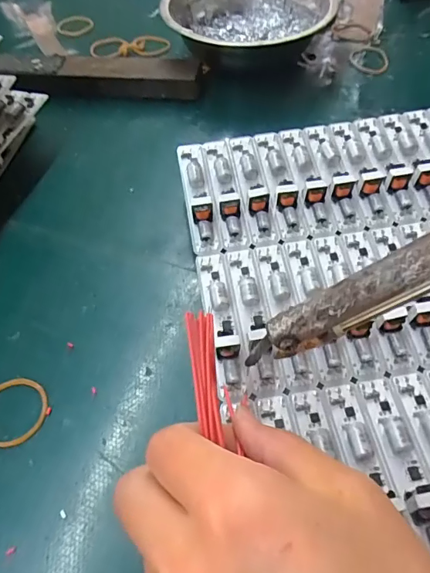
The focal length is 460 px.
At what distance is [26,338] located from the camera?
224mm

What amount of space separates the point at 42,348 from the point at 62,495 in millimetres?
69

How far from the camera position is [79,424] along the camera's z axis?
0.198 metres

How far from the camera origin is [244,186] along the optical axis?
10.03 inches

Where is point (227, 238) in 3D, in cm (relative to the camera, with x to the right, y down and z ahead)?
(0.6, -2.5, 23.8)

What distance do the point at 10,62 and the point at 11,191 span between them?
133 millimetres

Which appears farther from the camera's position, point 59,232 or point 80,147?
point 80,147

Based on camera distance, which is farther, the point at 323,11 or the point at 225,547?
the point at 323,11

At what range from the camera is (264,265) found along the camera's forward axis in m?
0.229

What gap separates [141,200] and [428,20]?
28.5 centimetres

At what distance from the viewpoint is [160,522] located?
0.128m

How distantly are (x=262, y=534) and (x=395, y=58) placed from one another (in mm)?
351

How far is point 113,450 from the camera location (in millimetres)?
191

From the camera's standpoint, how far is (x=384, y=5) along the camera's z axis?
0.397m

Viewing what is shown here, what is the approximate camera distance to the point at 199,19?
380 mm

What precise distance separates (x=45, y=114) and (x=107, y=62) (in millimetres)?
61

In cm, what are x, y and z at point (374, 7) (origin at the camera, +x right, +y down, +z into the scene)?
(13.8, -24.2, 39.7)

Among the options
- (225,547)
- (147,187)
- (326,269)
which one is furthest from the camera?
(147,187)

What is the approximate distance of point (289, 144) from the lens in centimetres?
26.4

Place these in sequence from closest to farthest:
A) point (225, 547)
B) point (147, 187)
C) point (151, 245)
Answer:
point (225, 547), point (151, 245), point (147, 187)

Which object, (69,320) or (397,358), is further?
(69,320)

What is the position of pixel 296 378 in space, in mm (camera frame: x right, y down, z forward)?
(36, 41, 203)

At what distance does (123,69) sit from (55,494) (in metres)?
0.288
